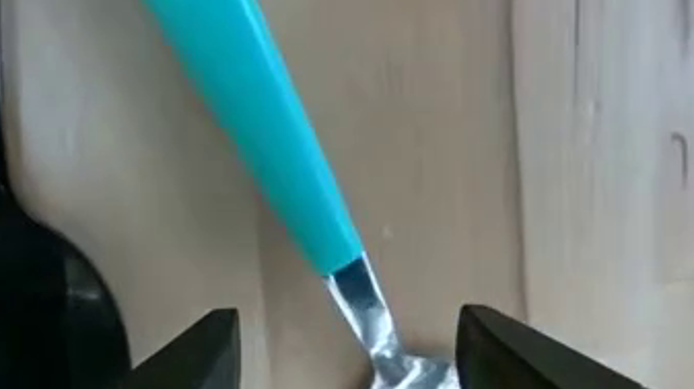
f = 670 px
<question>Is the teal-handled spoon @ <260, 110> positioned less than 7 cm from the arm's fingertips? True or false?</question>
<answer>True.</answer>
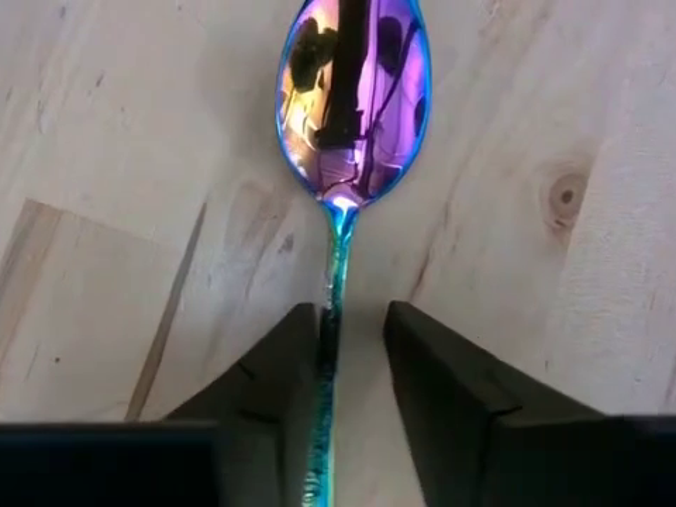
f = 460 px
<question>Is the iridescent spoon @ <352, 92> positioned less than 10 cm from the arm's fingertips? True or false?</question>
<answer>True.</answer>
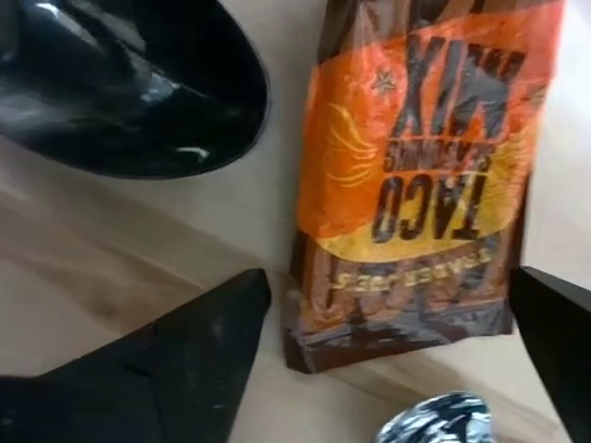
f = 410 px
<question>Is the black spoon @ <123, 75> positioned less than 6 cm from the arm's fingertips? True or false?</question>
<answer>False.</answer>
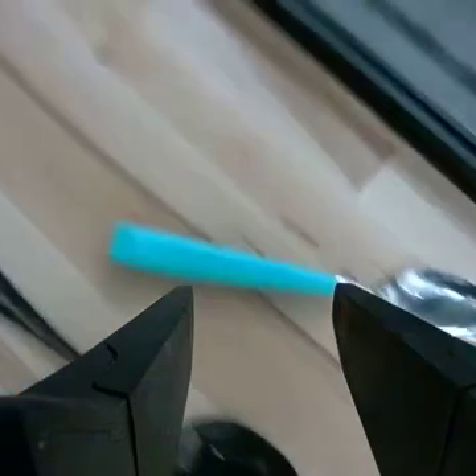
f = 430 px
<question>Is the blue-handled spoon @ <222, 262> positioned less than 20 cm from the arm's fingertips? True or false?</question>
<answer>True.</answer>
